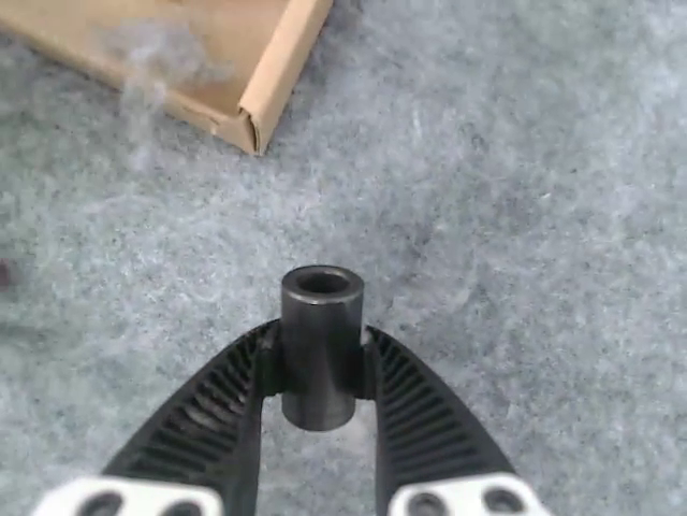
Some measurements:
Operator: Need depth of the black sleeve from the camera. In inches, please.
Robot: 4.4 inches
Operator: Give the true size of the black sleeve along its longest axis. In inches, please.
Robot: 1.6 inches
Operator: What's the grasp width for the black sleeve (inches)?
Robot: 0.8 inches
